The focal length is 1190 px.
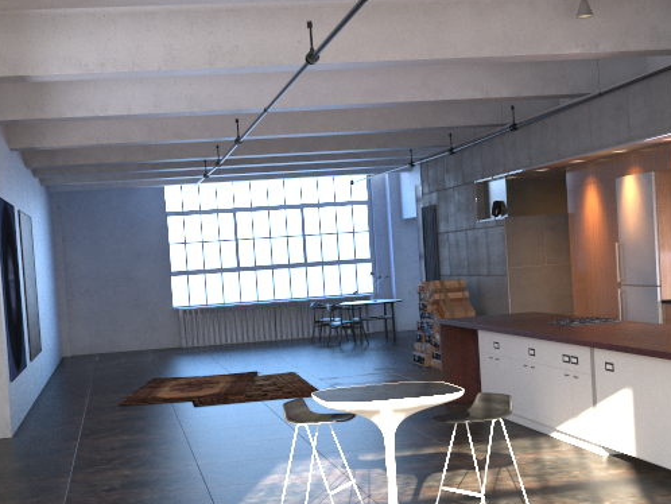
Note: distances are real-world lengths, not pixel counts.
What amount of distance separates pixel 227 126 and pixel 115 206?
10339 mm

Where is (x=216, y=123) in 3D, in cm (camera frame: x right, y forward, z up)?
(-162, 1631, 174)

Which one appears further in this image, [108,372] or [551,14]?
[108,372]

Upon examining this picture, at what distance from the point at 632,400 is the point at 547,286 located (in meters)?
7.86

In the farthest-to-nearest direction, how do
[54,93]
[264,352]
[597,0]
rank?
[264,352], [54,93], [597,0]

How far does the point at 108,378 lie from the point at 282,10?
10517 mm

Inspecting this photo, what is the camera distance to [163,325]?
26240 millimetres

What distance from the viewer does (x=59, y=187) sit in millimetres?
24328

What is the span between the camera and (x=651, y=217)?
42.9ft

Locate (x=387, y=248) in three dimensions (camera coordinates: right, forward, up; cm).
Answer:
(118, 2719, 7)

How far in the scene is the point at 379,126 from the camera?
1673 centimetres

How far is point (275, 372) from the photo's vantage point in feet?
61.3

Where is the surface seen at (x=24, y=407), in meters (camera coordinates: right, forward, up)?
(-3.95, 15.04, -1.98)

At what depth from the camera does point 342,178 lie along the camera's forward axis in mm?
27152

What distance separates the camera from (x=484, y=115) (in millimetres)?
16999

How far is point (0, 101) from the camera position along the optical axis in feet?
42.6

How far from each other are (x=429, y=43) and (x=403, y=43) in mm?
238

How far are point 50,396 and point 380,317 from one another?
9.35 m

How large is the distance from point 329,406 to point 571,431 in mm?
4120

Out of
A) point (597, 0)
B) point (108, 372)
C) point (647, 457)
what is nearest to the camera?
point (647, 457)

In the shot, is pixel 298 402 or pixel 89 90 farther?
pixel 89 90

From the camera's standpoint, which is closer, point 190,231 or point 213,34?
point 213,34

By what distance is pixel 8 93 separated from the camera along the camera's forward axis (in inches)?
513
